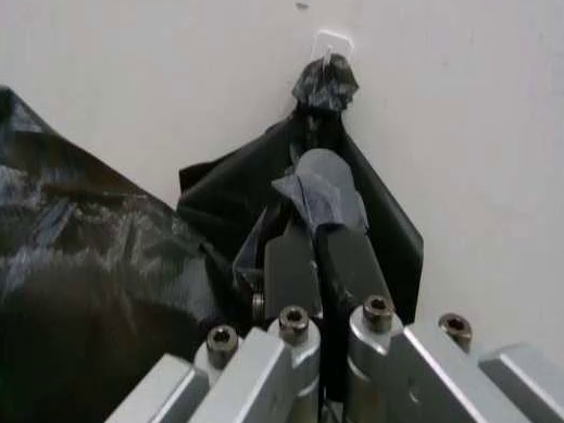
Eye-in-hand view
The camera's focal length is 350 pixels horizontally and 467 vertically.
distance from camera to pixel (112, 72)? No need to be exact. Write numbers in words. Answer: Five hundred twelve millimetres.
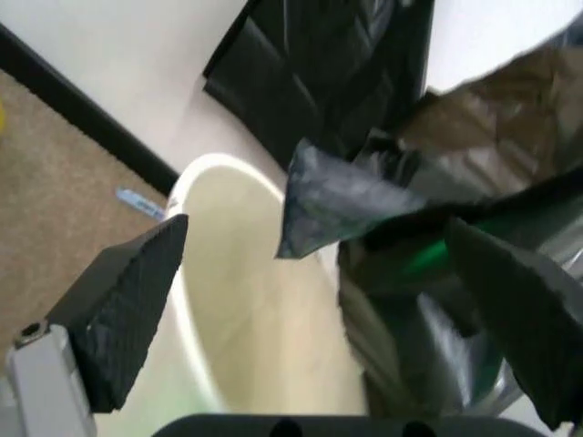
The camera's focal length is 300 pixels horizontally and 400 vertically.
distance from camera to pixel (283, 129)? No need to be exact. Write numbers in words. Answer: Five hundred forty-eight millimetres.
